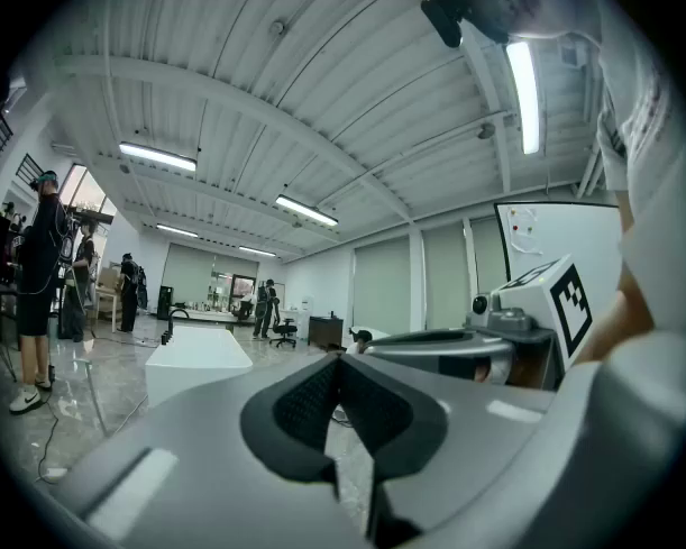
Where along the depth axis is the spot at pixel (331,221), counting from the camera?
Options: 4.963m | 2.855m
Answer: 2.855m
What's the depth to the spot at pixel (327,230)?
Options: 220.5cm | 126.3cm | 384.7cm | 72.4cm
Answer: 384.7cm
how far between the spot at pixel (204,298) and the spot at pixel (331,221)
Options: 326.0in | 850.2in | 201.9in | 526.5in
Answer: 201.9in
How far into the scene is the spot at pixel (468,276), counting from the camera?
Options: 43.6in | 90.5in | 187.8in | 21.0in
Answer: 90.5in
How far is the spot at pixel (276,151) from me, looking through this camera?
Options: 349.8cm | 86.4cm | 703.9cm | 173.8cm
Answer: 173.8cm
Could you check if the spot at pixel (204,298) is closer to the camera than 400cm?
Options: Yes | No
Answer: No
